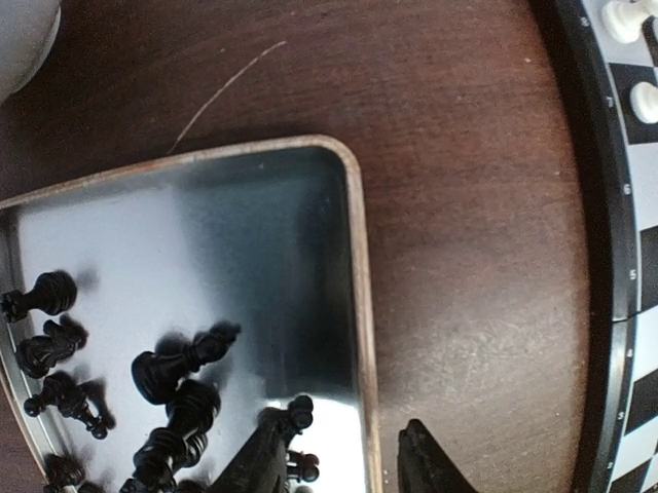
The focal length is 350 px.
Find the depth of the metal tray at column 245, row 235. Approx. 10.9 centimetres
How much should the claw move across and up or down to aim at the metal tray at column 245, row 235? Left: 3.1 centimetres and up: 4.8 centimetres
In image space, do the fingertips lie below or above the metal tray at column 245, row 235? Below
